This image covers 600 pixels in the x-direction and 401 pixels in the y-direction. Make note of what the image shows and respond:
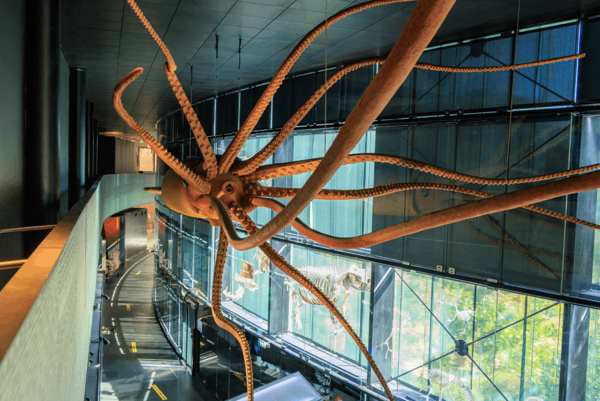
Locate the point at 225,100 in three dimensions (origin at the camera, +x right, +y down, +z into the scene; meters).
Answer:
(-1.64, -2.22, 11.01)

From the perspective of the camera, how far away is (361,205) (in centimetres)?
702

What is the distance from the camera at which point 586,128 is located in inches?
178

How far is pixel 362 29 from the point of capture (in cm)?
537

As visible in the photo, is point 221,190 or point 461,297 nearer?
point 221,190

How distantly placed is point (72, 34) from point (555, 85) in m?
5.92

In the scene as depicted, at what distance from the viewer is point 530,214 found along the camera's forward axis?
4.71 m

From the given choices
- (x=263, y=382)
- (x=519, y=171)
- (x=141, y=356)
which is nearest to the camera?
(x=519, y=171)

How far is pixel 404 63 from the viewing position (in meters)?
0.39

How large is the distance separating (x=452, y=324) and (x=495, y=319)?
651 millimetres

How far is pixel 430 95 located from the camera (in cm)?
594

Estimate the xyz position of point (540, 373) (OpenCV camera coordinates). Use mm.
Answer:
(2518, 1806, 4862)

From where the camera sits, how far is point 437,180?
6037 mm

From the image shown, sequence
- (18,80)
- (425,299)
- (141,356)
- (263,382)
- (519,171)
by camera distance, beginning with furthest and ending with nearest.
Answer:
(141,356), (263,382), (425,299), (519,171), (18,80)

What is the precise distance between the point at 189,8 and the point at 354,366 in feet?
17.1

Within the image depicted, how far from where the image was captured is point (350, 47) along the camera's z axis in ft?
20.7

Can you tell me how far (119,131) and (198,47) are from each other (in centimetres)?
1858

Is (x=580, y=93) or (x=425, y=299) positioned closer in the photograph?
(x=580, y=93)

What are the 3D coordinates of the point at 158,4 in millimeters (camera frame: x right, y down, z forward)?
(-1412, -1965, 5043)

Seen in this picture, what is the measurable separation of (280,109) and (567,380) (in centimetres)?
623

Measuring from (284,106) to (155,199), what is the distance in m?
10.1

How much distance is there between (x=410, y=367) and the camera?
6327 millimetres

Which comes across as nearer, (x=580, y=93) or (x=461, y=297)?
(x=580, y=93)
